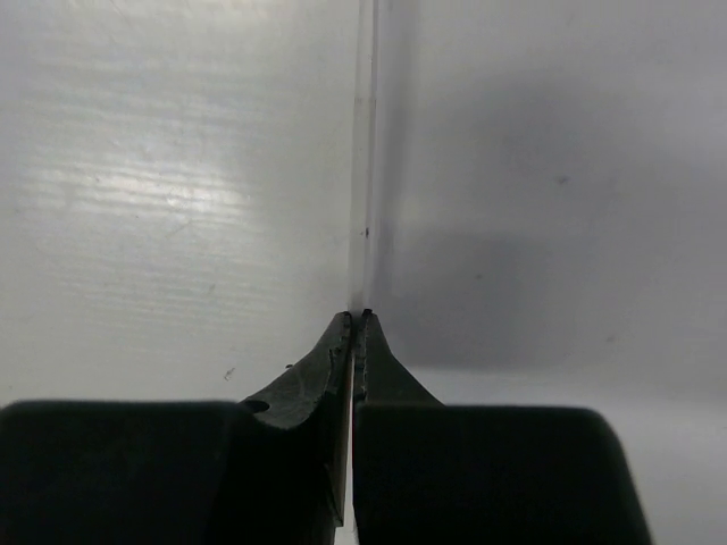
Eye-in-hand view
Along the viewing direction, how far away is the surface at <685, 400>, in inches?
7.2 in
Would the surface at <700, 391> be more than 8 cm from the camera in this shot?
yep
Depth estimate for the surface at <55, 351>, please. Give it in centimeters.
16.2 cm
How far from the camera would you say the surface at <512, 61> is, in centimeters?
12.8 cm
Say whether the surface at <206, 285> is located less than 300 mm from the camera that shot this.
yep
